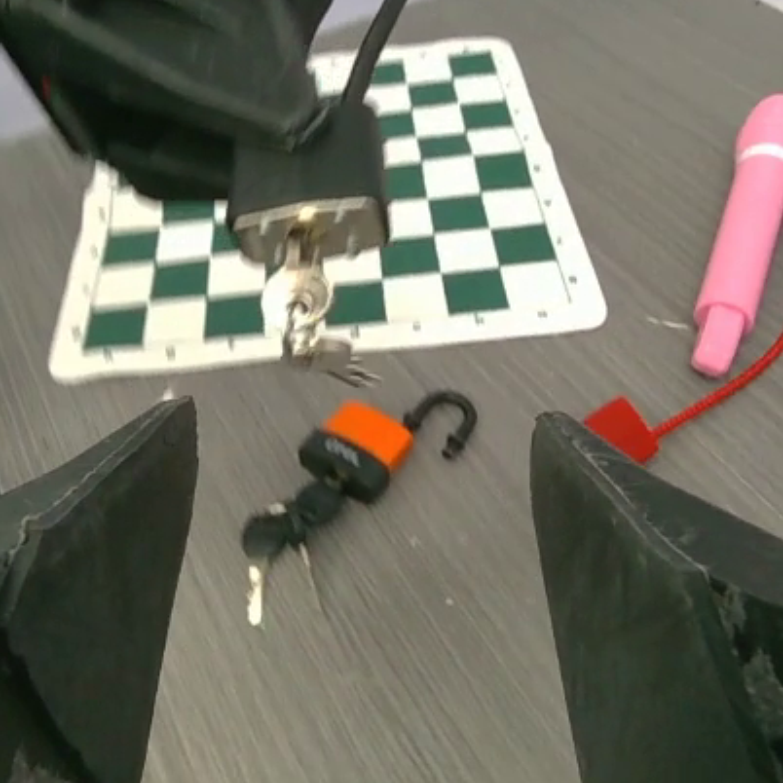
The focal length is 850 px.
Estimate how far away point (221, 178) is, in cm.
21.5
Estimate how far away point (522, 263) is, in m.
0.53
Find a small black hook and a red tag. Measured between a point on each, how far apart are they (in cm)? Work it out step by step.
Small black hook: at (443, 398), depth ≈ 46.1 cm
Red tag: at (626, 421), depth ≈ 41.8 cm
Difference across the image ≈ 8.8 cm
Depth difference = 46.1 - 41.8 = 4.3 cm
Total distance = √(difference across the image² + depth difference²) = √(8.8² + 4.3²) = 9.8 cm
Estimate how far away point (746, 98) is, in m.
0.64
